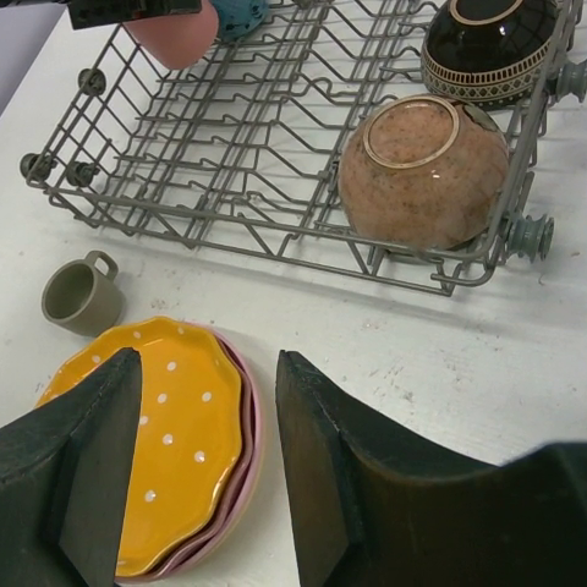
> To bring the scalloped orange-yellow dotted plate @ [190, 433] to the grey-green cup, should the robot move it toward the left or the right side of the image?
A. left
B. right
A
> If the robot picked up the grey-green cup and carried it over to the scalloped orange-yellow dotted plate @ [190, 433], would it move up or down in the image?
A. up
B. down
B
